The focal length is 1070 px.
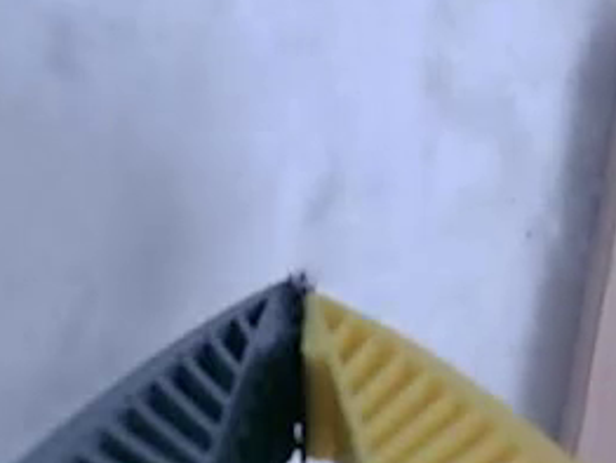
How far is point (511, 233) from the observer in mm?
138

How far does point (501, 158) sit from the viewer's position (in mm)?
137

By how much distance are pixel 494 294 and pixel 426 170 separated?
1.8cm

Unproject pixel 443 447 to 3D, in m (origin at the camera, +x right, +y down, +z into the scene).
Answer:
(0.013, 0.020, 0.104)

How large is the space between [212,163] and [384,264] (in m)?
0.03

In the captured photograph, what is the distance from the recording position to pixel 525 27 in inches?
5.34

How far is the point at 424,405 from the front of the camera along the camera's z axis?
110 mm

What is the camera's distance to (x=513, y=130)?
137 millimetres

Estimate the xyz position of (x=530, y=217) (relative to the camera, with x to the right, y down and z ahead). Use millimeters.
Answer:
(29, -2, 138)

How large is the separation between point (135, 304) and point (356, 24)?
0.04 metres

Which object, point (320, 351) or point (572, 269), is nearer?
point (320, 351)

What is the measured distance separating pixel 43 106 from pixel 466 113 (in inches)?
2.12

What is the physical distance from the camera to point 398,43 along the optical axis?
0.14 m

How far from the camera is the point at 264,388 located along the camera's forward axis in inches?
4.52

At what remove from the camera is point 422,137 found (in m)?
0.14

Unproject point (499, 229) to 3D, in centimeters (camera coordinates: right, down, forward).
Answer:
(2.5, 0.0, 13.8)

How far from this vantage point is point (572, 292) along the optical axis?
0.457ft

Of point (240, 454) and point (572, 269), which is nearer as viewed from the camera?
point (240, 454)

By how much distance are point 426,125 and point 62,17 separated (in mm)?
48

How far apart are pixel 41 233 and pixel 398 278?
1.79 inches
